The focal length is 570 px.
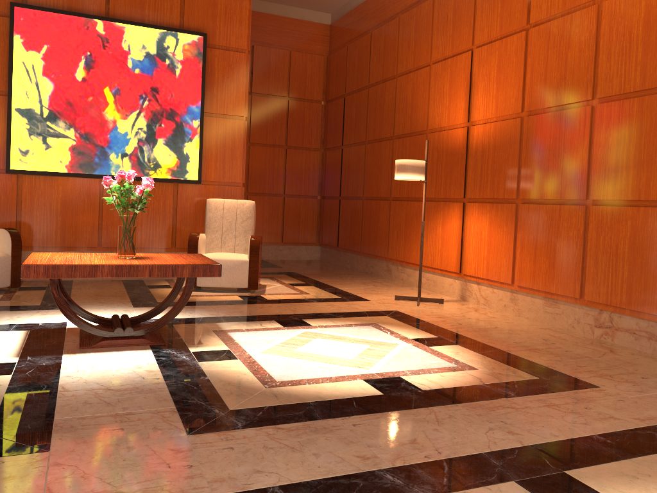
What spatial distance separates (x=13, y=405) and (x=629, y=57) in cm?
451

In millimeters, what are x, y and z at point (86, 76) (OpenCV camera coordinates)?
(-2590, -1582, 6095)

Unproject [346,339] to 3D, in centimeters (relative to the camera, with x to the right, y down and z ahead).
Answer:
(13, 83, 406)

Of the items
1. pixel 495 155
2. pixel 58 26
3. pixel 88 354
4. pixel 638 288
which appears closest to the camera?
pixel 88 354

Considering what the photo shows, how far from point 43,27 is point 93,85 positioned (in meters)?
0.73

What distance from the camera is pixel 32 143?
5923mm

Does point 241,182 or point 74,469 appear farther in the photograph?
point 241,182

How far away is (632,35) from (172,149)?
4.66 metres

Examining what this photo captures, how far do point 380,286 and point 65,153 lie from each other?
3827 millimetres

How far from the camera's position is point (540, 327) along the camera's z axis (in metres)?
4.84

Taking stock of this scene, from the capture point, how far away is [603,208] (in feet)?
14.5

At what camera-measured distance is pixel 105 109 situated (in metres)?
6.18

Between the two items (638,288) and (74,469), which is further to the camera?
(638,288)

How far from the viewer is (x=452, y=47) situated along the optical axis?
629cm

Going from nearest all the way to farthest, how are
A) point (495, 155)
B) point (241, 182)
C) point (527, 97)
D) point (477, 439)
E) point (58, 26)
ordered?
1. point (477, 439)
2. point (527, 97)
3. point (495, 155)
4. point (58, 26)
5. point (241, 182)

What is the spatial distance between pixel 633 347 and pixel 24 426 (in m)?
3.95

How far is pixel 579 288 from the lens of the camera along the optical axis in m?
4.59

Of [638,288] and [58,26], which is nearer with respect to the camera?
[638,288]

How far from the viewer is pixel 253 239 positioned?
233 inches

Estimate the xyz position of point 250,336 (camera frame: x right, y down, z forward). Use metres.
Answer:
(-0.55, 0.80, 4.02)

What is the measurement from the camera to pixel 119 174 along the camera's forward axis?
3685 mm

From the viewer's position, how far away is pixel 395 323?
4.72 metres

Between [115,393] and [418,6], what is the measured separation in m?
5.89
